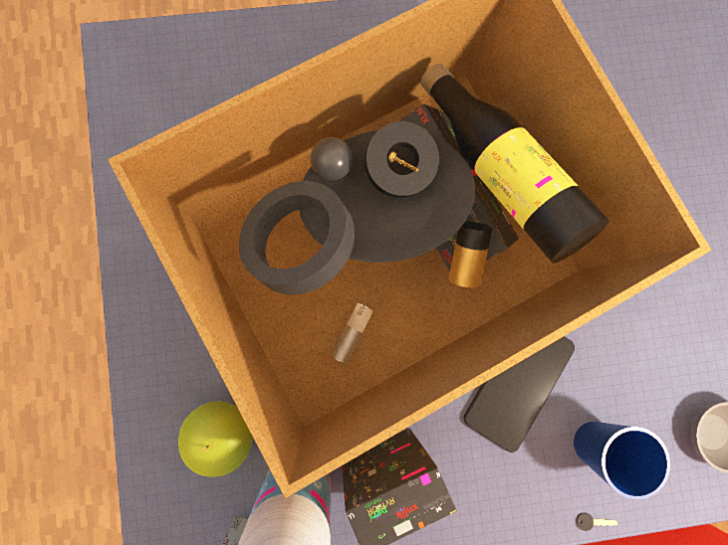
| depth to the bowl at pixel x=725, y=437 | 650 millimetres |
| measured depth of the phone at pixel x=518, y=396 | 634 millimetres |
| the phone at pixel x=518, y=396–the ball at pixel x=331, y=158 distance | 359 millimetres |
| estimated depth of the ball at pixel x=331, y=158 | 509 millimetres |
